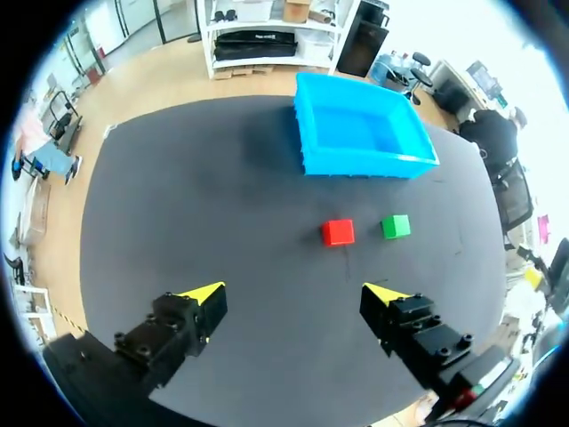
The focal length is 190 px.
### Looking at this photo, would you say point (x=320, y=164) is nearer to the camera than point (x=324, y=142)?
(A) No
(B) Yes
B

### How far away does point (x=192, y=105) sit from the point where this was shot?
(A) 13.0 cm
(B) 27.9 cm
B

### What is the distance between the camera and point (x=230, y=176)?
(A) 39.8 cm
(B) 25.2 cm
B

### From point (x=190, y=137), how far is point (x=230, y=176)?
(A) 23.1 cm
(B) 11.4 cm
B

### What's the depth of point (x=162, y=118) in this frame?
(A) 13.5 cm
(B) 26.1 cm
B

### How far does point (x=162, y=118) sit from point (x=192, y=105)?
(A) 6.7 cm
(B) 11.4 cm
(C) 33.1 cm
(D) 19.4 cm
A

